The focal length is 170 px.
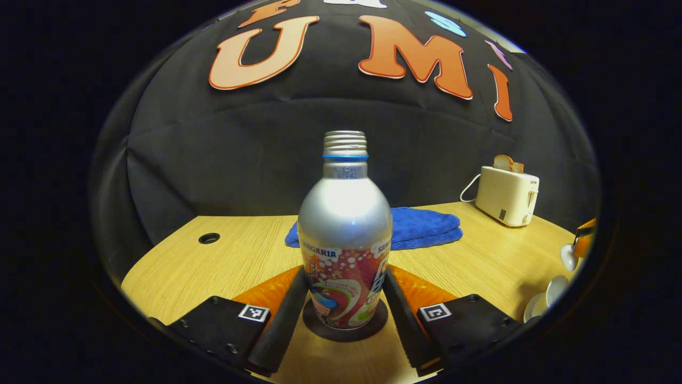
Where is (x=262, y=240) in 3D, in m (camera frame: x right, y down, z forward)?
(-0.158, 0.103, 0.305)

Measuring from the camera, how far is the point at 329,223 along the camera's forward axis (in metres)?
0.083

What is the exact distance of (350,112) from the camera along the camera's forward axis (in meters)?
0.325

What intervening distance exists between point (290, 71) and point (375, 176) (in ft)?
1.136

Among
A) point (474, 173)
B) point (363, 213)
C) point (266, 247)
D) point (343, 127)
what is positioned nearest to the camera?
point (363, 213)

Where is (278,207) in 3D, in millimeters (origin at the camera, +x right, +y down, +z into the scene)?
(-159, 34, 408)

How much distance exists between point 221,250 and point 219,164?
0.742 feet

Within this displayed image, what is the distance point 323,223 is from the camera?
84 millimetres

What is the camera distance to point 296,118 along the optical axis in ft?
1.034

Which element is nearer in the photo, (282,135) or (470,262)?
(470,262)

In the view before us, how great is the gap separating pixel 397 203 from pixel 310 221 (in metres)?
0.404

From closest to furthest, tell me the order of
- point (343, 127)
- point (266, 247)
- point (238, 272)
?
point (238, 272)
point (266, 247)
point (343, 127)

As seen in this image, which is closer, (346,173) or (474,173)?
(346,173)

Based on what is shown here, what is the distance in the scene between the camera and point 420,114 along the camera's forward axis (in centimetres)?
34.3

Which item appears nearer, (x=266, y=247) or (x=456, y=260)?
(x=456, y=260)

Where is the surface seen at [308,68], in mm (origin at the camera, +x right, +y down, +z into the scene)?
(-71, -308, 262)

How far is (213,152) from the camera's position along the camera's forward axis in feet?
1.015

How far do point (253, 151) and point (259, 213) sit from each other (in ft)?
0.611

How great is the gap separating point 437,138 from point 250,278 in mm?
530

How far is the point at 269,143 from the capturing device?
33.0 cm

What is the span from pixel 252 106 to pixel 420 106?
0.391 m

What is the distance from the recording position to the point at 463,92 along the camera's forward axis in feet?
1.022

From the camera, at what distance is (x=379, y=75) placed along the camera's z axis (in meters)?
0.287
